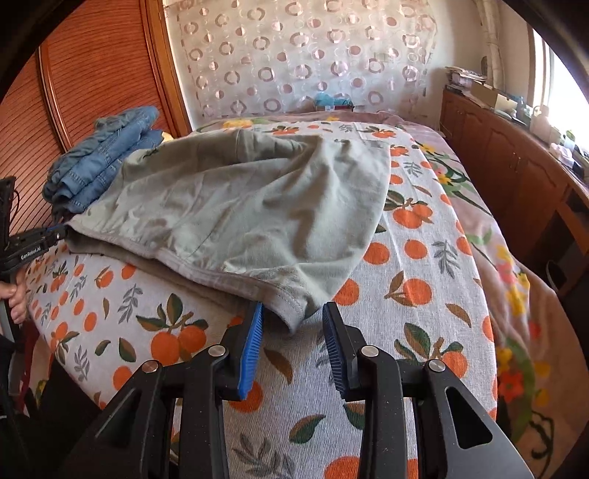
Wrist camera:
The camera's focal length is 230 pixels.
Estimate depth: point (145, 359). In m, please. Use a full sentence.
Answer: Point (145, 359) lies at roughly 0.127 m from the camera.
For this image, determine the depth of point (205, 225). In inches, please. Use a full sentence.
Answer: Point (205, 225) has a depth from the camera of 7.6 in.
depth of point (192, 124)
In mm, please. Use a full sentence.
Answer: In this image, the depth of point (192, 124) is roughly 2033 mm.
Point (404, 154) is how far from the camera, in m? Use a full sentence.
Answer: The distance from the camera to point (404, 154) is 0.270 m.
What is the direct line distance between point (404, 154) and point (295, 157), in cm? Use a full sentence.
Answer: Taking depth into account, point (404, 154) and point (295, 157) are 15.3 cm apart.
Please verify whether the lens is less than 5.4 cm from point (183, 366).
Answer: no
